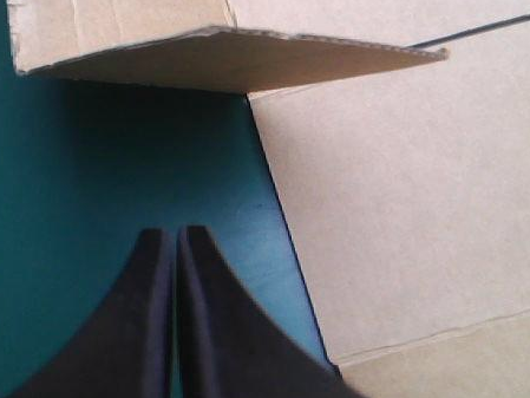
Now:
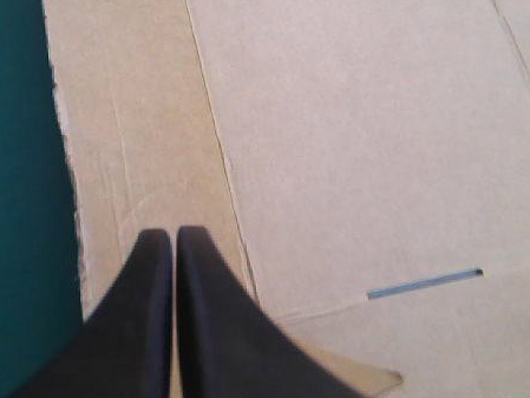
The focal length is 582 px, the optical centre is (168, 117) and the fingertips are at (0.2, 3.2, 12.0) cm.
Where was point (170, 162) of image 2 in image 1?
out of view
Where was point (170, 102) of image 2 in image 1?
out of view
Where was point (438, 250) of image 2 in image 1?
out of view
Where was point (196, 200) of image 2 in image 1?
out of view
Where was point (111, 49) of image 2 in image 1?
out of view
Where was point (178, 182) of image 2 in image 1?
out of view
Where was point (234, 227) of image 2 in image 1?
out of view
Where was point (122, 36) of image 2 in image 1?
out of view
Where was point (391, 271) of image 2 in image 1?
[420, 23]
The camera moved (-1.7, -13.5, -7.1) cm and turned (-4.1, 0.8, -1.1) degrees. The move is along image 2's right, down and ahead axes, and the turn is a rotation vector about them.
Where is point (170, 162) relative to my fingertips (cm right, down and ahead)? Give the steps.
Match in image 1: out of view, so can't triangulate
Estimated depth ≈ 31.7 cm
Right of the camera = (x − centre x) × depth / focal length = (170 − 168) × 31.7 / 582 = 0.1 cm
Down from the camera = (y − centre y) × depth / focal length = (162 − 117) × 31.7 / 582 = 2.5 cm
From the fingertips = (right, down, depth) − fingertips = (0.1, 2.5, 31.7) − (0.2, 3.2, 12.0) = (-0.1, -0.7, 19.7) cm
Would closing now pinch that exact spot? no
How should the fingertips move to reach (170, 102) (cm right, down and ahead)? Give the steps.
Match in image 1: out of view, so can't triangulate
Estimated depth ≈ 33.2 cm
Right of the camera = (x − centre x) × depth / focal length = (170 − 168) × 33.2 / 582 = 0.1 cm
Down from the camera = (y − centre y) × depth / focal length = (102 − 117) × 33.2 / 582 = -0.9 cm
From the fingertips = (right, down, depth) − fingertips = (0.1, -0.9, 33.2) − (0.2, 3.2, 12.0) = (-0.1, -4.1, 21.2) cm
Would closing now pinch that exact spot? no
